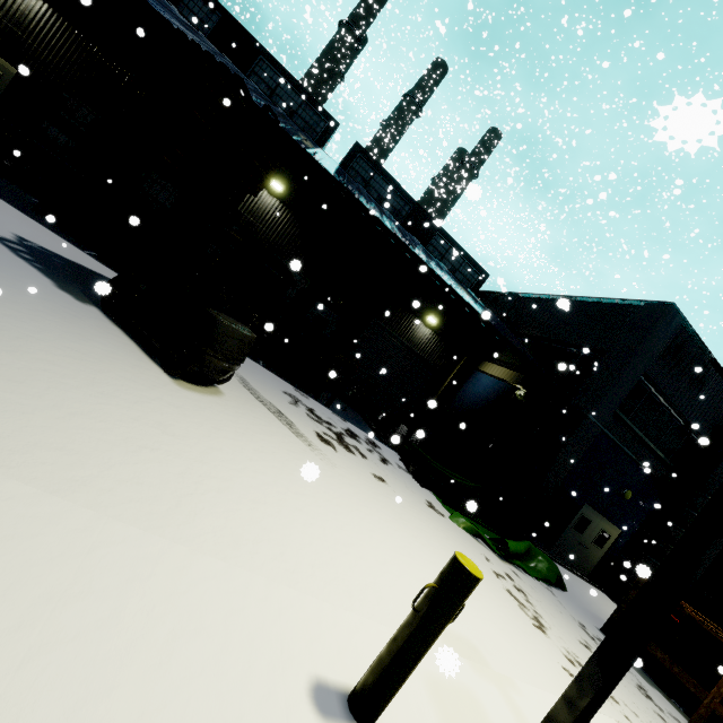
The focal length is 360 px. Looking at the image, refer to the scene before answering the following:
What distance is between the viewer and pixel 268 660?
2199 millimetres

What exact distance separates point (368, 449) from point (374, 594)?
6.37 metres

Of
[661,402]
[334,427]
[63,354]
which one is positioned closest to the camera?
[63,354]

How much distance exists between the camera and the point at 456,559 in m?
2.27

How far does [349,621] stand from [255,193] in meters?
7.44

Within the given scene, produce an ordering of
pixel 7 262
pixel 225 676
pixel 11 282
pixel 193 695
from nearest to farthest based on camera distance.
pixel 193 695 < pixel 225 676 < pixel 11 282 < pixel 7 262

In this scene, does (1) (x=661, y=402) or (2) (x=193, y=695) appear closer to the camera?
(2) (x=193, y=695)

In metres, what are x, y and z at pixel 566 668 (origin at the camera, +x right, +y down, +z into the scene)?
(3.15, 4.71, 5.55)

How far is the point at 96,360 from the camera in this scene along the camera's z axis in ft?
14.5

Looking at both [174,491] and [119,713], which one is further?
[174,491]

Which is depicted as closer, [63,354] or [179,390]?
[63,354]

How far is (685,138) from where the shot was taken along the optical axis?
100 centimetres

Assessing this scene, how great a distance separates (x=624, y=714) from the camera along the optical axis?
17.8 ft

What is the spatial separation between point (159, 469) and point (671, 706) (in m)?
10.9

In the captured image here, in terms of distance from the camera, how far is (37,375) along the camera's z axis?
3.43 meters

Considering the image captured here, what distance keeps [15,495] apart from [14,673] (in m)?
1.00

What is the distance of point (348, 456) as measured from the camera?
8078mm

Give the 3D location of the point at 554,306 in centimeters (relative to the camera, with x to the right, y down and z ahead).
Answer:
(953, -271, 1789)

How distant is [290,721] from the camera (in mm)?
1956

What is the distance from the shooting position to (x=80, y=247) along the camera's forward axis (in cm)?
905

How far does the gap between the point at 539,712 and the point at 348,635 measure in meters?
2.47

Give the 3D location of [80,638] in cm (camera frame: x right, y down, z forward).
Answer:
(-130, 128, 167)

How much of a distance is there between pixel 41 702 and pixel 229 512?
209 cm
